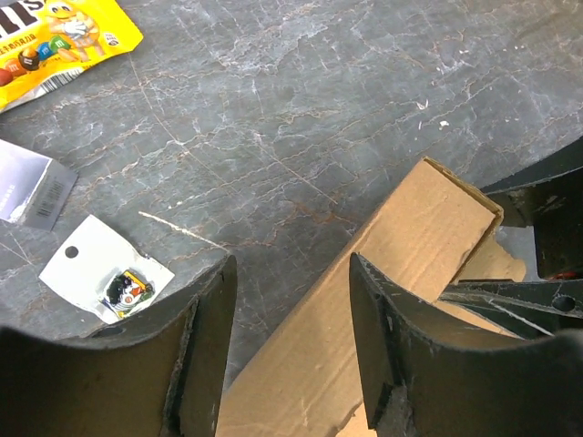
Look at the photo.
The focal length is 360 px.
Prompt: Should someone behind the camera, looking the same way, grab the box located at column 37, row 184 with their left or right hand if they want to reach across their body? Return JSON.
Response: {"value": "right"}

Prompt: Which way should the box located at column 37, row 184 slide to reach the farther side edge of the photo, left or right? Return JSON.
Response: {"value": "right"}

